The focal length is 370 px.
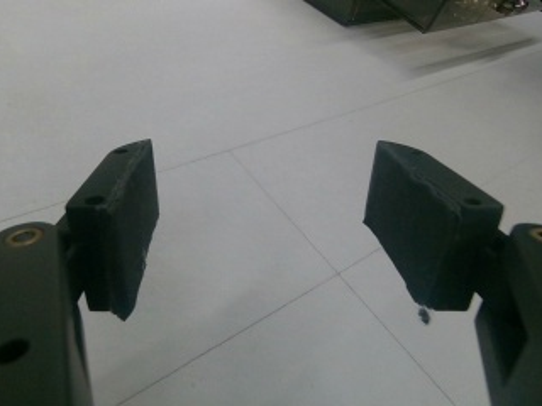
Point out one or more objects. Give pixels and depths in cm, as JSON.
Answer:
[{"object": "white table", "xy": [53, 93], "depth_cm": 21.4}]

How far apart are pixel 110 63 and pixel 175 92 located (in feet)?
0.181

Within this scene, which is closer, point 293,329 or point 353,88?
point 293,329

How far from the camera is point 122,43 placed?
0.272 m

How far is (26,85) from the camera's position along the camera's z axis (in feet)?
0.705

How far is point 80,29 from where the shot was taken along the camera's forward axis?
27.3cm

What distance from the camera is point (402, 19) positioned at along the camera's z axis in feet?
1.349

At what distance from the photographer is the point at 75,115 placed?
0.673 feet

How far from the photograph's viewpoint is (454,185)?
0.287 ft

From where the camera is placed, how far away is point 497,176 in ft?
0.807

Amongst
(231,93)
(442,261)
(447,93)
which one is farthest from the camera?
(447,93)

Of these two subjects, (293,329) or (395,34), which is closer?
(293,329)

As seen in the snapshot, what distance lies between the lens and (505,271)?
0.074m

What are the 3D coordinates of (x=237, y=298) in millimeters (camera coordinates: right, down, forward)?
(-14, 39, 151)

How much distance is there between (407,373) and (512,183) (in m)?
0.160

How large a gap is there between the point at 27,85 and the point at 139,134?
83 millimetres

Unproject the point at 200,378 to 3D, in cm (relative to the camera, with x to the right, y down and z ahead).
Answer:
(-2.5, 6.2, 12.7)

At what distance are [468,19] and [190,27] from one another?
24.5 centimetres
